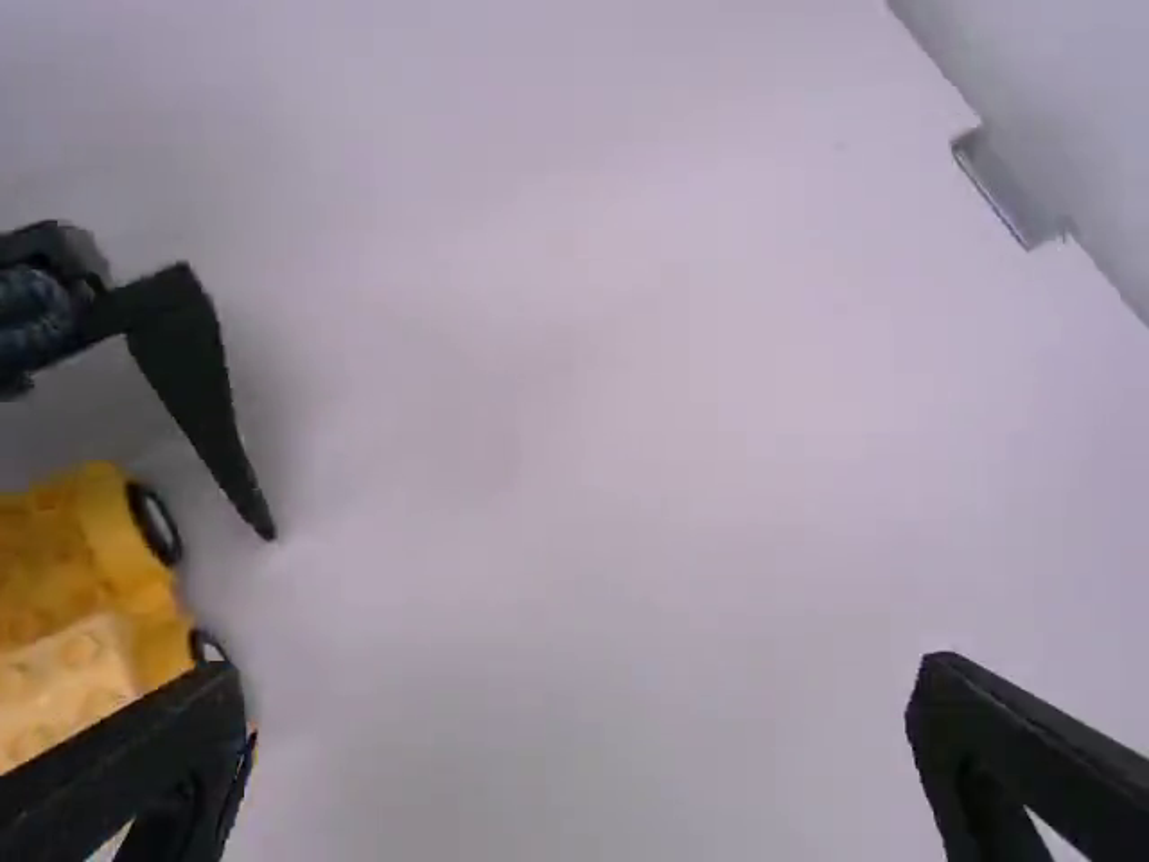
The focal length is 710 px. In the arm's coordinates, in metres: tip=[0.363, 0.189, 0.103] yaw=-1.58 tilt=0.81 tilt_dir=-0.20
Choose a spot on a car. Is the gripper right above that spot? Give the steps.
Car: pixel (61, 559)
Going straight down, the gripper lands at: (497, 692)
Offset right in the image: about -0.124 m
Offset up in the image: about 0.035 m
Image right, in the arm's axes = (cos(yaw), sin(yaw)) = (cos(-1.58), sin(-1.58)) = (-0.009, -1.000)
Image up, in the arm's axes = (-sin(yaw), cos(yaw)) = (1.000, -0.009)
Move = offset right * image right + offset up * image up = -0.124 * (-0.009, -1.000) + 0.035 * (1.000, -0.009) = (0.036, 0.124) m
New position = tip + move = (0.363, 0.189) + (0.036, 0.124) = (0.399, 0.313) m
Length of the move = sqrt(0.036^2 + 0.124^2) = 0.129 m
Lined up (within 0.02 m)? 0.129 >= 0.02, so no
